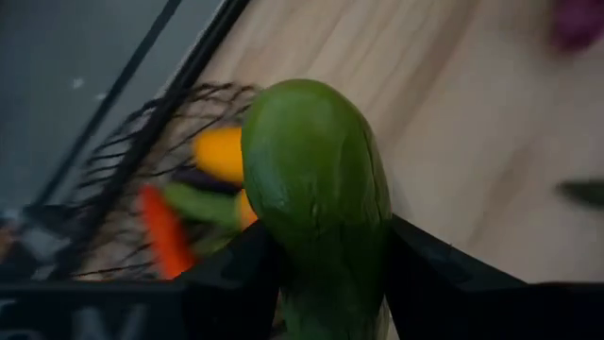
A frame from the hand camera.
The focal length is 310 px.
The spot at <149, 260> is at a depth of 354 mm.
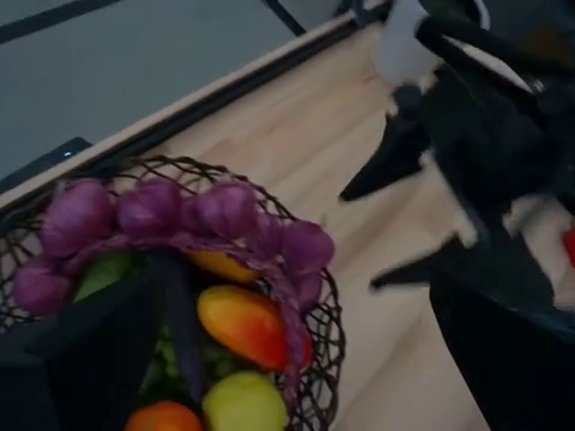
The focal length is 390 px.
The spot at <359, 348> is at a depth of 472 mm.
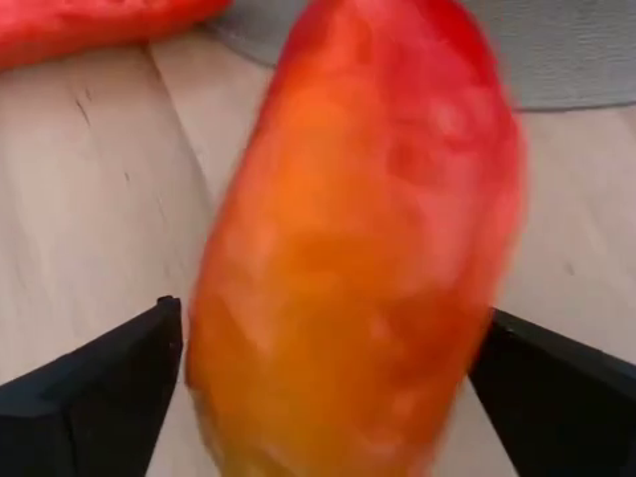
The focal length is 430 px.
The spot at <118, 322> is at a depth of 132 mm.
